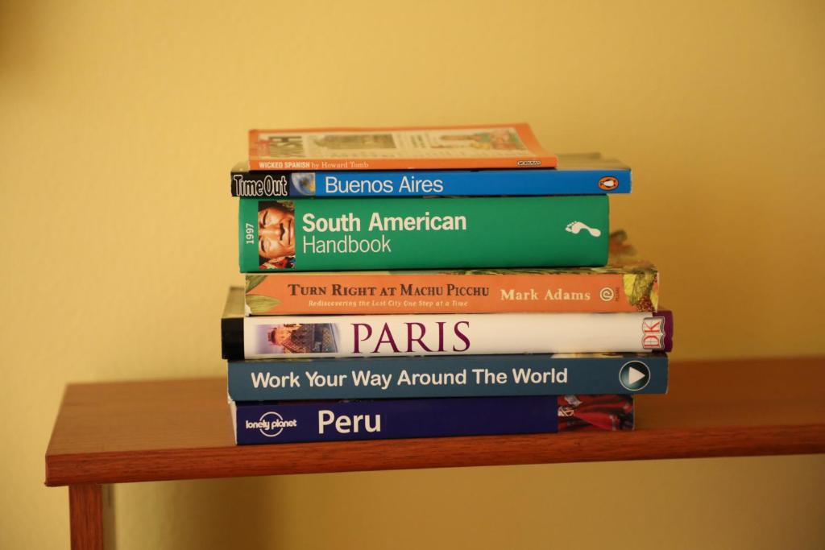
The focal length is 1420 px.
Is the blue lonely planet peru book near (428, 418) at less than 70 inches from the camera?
yes
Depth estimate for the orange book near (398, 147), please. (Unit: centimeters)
about 72.0 centimeters
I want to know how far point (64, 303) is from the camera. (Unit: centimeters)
about 82.9 centimeters
